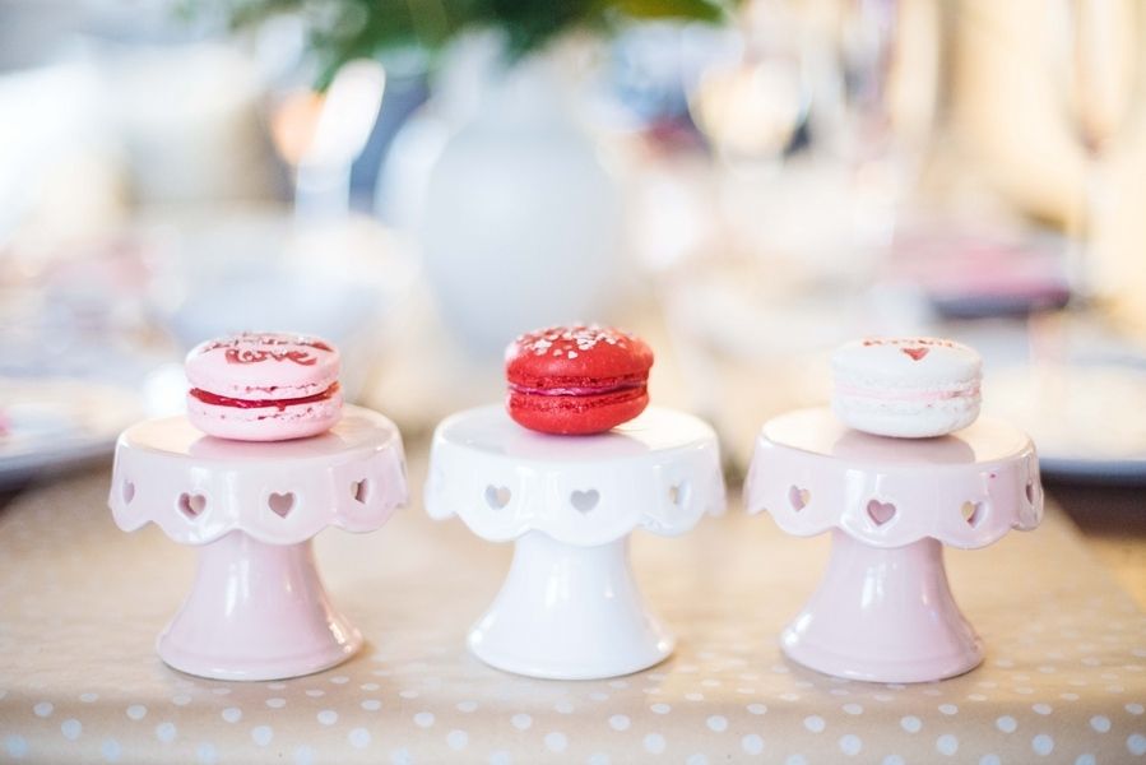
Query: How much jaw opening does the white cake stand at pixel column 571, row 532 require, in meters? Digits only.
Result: 0.092
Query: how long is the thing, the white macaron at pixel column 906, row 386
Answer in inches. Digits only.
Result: 1.7
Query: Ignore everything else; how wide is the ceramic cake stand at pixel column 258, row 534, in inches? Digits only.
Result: 3.7
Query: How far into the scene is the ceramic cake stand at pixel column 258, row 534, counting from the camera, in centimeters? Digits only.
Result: 61.3
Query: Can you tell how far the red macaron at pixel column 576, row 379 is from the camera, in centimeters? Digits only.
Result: 62.9
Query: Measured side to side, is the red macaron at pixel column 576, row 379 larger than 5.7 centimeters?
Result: no
